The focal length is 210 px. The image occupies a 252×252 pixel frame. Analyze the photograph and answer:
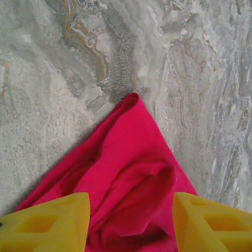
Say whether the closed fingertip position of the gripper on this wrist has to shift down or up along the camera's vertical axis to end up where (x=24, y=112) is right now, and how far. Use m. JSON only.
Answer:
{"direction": "up", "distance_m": 0.046}

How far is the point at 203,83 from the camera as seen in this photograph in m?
0.290

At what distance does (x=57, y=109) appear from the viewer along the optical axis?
169 mm

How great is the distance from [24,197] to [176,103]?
196 millimetres

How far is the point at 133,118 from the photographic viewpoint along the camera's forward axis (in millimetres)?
210

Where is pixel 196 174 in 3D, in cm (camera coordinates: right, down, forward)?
(12.1, 8.2, 35.0)

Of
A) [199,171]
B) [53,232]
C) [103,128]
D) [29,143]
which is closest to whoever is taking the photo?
[53,232]

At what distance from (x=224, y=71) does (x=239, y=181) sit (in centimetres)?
31.2

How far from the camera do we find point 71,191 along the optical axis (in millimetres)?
179

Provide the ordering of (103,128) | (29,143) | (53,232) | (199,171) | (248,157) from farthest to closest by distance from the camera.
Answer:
(248,157), (199,171), (103,128), (29,143), (53,232)

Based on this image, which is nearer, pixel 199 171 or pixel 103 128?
pixel 103 128

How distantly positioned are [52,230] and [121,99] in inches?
6.20

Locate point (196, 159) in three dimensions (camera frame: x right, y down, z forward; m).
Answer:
(0.114, 0.054, 0.335)

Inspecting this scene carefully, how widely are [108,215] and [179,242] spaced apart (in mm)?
151

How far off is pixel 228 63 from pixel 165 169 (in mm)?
201

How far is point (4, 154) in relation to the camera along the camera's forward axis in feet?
0.501

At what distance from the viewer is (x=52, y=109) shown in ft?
0.545

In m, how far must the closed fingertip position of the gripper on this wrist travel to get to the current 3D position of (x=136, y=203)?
0.139

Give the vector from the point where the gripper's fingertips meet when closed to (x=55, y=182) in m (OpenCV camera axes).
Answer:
(-0.063, 0.014, 0.086)

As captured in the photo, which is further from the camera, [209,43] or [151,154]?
[209,43]

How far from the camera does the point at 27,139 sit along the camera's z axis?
16.0 centimetres

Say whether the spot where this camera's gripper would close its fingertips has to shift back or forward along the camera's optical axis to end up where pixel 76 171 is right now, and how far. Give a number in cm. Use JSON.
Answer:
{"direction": "forward", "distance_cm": 9.1}

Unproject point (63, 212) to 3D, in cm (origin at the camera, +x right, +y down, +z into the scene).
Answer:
(-2.2, 3.0, 7.2)

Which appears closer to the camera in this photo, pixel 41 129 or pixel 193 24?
pixel 41 129

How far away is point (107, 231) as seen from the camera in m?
0.218

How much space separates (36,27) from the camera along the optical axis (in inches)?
5.64

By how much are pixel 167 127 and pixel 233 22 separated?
188 mm
